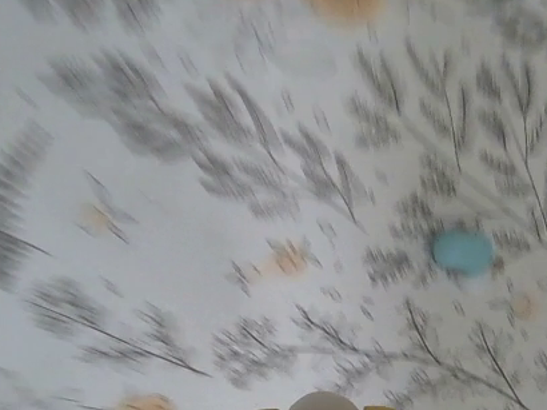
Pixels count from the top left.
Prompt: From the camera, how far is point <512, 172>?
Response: Approximately 0.197 m

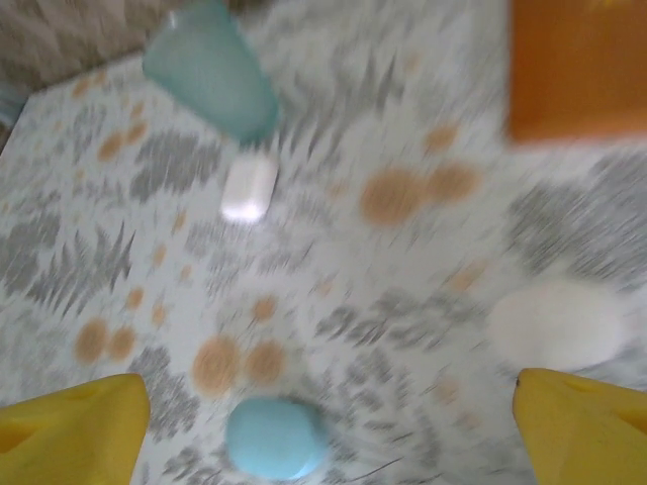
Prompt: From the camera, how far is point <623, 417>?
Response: Approximately 0.070 m

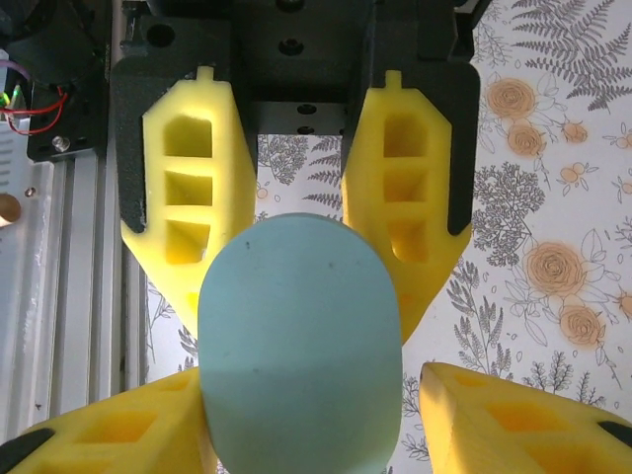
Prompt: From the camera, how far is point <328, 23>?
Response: Approximately 0.093 m

